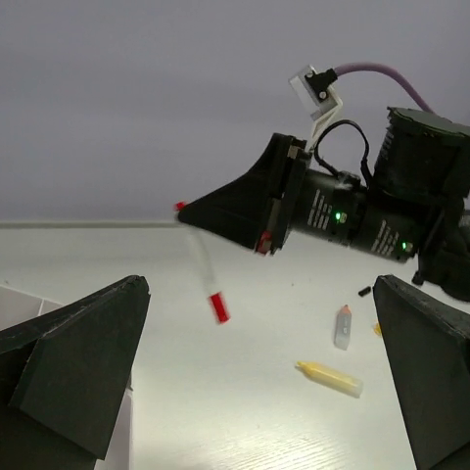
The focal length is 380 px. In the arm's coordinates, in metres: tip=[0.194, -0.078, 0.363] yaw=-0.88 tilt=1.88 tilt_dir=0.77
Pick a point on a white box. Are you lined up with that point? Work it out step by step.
White box: pixel (5, 307)
Where the gripper would land if lowered vertically: below the picture
Offset right in the picture ≈ -0.221 m
Offset up in the picture ≈ 0.181 m
Picture right, in the arm's axes = (cos(yaw), sin(yaw)) = (cos(-0.88), sin(-0.88)) = (0.637, -0.771)
Picture up, in the arm's axes = (-sin(yaw), cos(yaw)) = (0.771, 0.637)
Move = offset right × picture right + offset up × picture up = -0.221 × (0.637, -0.771) + 0.181 × (0.771, 0.637) = (-0.001, 0.286) m
New position = tip + move = (0.194, -0.078) + (-0.001, 0.286) = (0.193, 0.208) m
Distance to move = √((-0.001)² + 0.286²) = 0.286 m
Lined up (within 0.02 m)? 0.286 ≥ 0.02, so no
